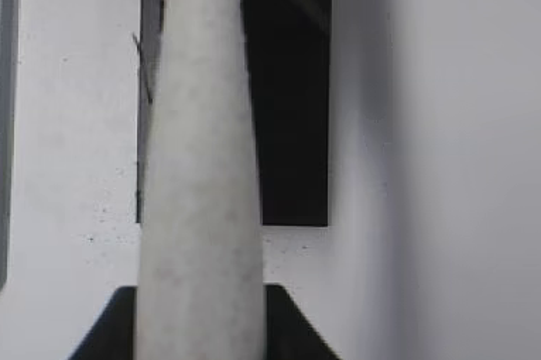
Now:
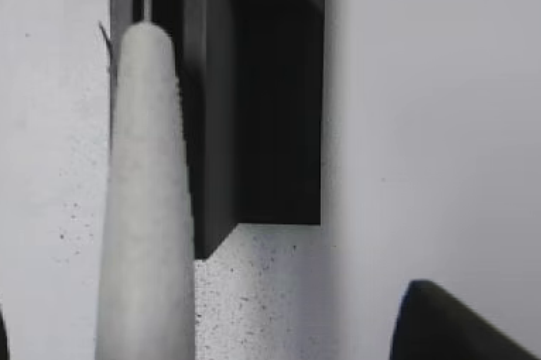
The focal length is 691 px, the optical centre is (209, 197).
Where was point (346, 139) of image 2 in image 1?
[350, 149]
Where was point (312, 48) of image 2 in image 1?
[318, 68]
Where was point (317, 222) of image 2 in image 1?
[324, 224]
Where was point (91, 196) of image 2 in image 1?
[118, 203]
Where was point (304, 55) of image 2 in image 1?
[311, 74]
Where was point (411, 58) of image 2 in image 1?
[408, 77]
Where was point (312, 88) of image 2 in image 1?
[319, 103]
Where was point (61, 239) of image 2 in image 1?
[91, 242]
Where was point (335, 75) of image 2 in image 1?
[339, 92]
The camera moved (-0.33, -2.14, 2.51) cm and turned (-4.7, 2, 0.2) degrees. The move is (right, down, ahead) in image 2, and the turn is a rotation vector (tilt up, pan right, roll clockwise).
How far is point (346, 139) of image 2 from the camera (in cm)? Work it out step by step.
Same point in image 1: (350, 149)
Lens distortion: small
With the camera's turn undone = (350, 149) rotated by (4.7, -2, -0.2) degrees = (326, 92)
Shift in y = 92 - 139 = -47 px
Pixels from centre = 92 - 197 = -105 px
Depth = (focal length * move down - pixels from centre * move ahead) / shift = (691 * (-2.14) - (-105) * 2.51) / (-47) = (-1478.74 - (-263.55)) / (-47) = -1215.19 / (-47) = 25.9 cm
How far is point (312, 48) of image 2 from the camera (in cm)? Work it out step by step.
Same point in image 1: (318, 68)
Lens distortion: small
With the camera's turn undone = (318, 68) rotated by (4.7, -2, -0.2) degrees = (295, 9)
Shift in y = 9 - 48 = -39 px
Pixels from centre = 9 - 197 = -188 px
Depth = (focal length * move down - pixels from centre * move ahead) / shift = (691 * (-2.14) - (-188) * 2.51) / (-39) = (-1478.74 - (-471.88)) / (-39) = -1006.86 / (-39) = 25.8 cm
